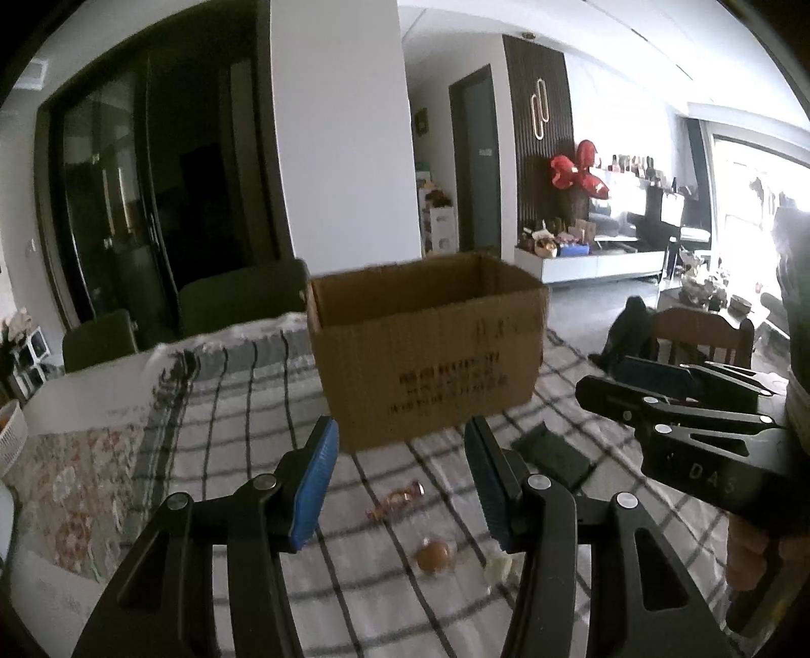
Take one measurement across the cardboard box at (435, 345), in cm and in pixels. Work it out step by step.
Physical span ≈ 19.9 cm
Edge pixels: (418, 261), (452, 425)
Span in the image = √((452 - 418)² + (425 - 261)²) = 167 px
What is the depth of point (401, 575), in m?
0.19
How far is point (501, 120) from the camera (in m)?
1.98
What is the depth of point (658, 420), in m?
0.08
